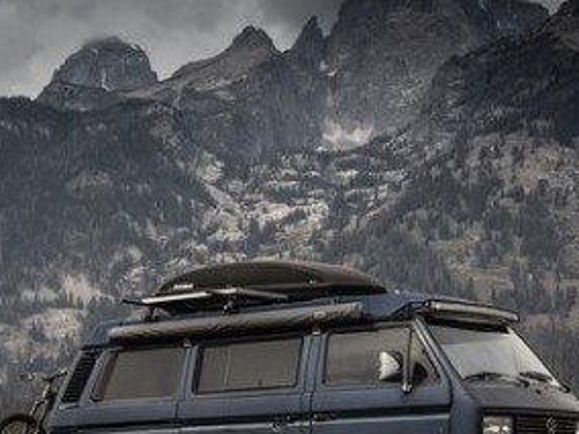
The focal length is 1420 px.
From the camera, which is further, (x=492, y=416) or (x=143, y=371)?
(x=143, y=371)

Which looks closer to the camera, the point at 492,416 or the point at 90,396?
the point at 492,416

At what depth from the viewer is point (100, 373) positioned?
61.0 feet

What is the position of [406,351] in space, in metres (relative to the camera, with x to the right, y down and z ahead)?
(1.28, 1.47, 15.57)

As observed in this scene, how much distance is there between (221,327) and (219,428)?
1243 mm

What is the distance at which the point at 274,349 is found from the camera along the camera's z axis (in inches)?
664

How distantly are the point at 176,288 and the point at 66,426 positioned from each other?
7.53 feet

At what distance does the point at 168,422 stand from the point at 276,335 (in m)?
1.81

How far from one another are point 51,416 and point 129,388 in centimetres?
134

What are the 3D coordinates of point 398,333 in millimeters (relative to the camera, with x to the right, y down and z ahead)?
(1211, 1292, 15835)

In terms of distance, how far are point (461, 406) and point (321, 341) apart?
2154 millimetres

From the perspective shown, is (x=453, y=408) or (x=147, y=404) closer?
(x=453, y=408)

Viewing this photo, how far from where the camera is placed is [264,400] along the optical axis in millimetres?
16520

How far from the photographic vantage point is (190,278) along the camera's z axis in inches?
729

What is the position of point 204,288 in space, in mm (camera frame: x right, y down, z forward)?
(-1081, 913, 18197)

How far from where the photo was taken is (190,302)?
59.7 ft

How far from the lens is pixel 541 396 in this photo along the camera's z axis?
15.8 m

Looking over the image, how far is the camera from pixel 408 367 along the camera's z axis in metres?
15.4

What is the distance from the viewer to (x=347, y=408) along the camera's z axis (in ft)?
51.4

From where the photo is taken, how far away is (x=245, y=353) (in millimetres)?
17126

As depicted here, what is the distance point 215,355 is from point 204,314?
2.22 feet
